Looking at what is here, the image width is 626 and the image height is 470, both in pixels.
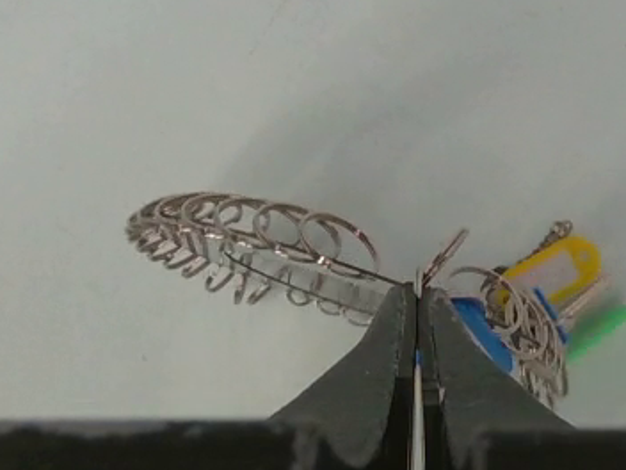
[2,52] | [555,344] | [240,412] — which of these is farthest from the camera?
[2,52]

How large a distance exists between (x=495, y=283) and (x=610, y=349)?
0.191ft

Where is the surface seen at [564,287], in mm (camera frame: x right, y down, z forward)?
(112, 24, 298)

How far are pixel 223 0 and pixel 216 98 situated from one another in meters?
0.054

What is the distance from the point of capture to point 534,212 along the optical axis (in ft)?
1.016

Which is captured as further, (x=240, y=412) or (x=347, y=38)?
(x=347, y=38)

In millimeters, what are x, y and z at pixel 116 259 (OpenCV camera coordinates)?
(-90, 11, 342)

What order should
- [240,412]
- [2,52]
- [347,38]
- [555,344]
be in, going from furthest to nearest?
[2,52] → [347,38] → [240,412] → [555,344]

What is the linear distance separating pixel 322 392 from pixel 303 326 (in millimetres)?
227

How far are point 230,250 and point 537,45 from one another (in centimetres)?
17.8

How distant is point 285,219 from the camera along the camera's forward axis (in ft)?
1.086

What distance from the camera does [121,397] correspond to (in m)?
0.325

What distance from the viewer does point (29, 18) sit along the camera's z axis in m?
0.381

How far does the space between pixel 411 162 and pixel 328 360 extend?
0.099m

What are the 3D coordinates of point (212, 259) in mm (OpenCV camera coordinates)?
(-45, 11, 333)

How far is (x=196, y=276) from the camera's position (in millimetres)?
333

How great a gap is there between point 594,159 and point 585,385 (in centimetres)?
10.4

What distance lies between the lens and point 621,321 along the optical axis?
11.43 inches

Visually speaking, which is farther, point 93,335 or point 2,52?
point 2,52

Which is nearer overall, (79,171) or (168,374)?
(168,374)

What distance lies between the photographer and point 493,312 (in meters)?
0.300

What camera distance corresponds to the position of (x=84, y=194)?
0.352 m

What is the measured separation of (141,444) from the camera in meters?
0.036
